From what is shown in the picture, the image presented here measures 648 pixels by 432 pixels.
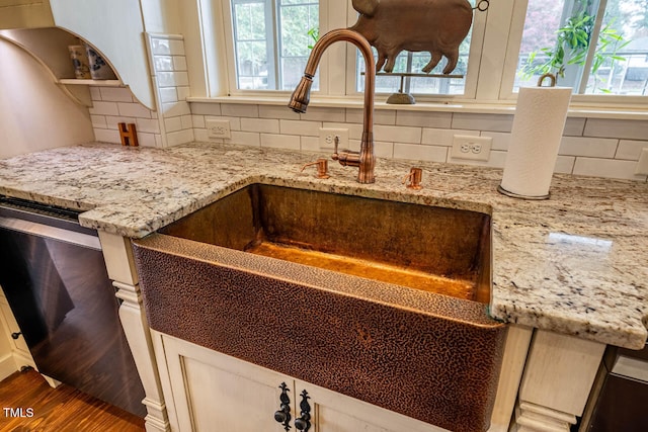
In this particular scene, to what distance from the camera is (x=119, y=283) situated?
2.99 feet

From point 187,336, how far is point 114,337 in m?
0.35

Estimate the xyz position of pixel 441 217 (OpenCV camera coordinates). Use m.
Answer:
(0.33, 0.00, 1.02)

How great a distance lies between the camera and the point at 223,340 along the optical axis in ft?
2.55

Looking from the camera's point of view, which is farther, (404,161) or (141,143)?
(141,143)

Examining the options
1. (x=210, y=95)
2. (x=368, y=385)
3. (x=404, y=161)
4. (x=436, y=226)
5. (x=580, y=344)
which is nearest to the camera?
(x=580, y=344)

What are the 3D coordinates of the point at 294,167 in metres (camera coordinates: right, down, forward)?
(-0.10, -0.17, 1.26)

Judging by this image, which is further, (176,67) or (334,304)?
(176,67)

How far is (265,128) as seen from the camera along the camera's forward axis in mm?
1529

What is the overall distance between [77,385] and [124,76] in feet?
3.60

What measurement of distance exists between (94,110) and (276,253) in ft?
3.77

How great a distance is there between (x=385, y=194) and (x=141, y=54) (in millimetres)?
1075

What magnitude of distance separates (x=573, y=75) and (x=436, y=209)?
651 mm

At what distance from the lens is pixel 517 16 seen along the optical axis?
1.14 m

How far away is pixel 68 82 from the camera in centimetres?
143

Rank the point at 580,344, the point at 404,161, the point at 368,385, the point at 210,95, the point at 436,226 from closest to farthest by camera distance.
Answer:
the point at 580,344, the point at 368,385, the point at 436,226, the point at 404,161, the point at 210,95

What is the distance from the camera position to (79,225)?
93cm

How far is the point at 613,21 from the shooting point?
1.07 metres

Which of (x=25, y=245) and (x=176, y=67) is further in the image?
(x=176, y=67)

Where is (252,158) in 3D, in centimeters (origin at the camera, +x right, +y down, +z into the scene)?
(-27, -22, 139)

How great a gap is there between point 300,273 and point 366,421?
0.35m

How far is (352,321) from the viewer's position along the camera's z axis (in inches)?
24.4

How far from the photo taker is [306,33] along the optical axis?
145cm
